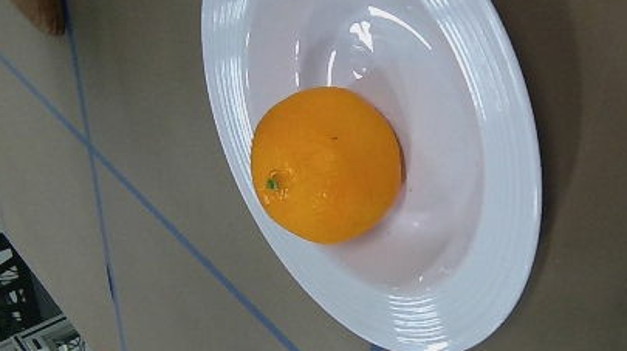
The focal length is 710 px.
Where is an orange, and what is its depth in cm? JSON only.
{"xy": [327, 150], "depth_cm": 31.0}
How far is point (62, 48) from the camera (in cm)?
64.1
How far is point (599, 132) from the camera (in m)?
0.261
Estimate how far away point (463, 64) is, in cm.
25.5
